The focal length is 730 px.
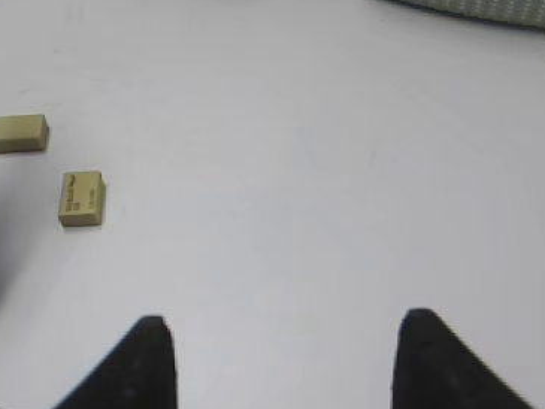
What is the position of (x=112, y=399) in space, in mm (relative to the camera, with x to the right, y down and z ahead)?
(-19, 24, 90)

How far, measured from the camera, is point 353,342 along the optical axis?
1.160 ft

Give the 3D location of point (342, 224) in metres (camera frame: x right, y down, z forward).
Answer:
(0.038, 0.011, 0.397)

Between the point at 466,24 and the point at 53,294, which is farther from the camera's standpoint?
the point at 466,24

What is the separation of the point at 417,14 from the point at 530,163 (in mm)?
147

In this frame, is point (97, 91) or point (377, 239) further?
point (97, 91)

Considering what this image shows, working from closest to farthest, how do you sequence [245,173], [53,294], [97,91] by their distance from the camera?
[53,294] → [245,173] → [97,91]

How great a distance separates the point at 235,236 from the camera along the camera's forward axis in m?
0.40

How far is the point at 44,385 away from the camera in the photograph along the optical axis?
350 millimetres

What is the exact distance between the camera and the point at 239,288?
0.38m

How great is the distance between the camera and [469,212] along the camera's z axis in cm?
39.7

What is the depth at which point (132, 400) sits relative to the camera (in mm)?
90

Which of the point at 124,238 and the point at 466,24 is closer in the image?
the point at 124,238

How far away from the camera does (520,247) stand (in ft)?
1.25

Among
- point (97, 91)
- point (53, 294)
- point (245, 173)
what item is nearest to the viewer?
point (53, 294)

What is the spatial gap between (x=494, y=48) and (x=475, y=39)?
0.01 meters

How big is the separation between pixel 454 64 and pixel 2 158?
285 millimetres

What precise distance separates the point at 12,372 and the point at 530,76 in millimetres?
346

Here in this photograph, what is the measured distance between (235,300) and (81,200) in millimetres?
103

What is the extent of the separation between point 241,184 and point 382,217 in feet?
0.27

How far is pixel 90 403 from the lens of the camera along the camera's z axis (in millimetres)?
88

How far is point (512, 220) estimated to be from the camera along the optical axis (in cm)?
39.3

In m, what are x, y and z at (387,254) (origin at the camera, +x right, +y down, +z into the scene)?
(0.061, 0.026, 0.384)
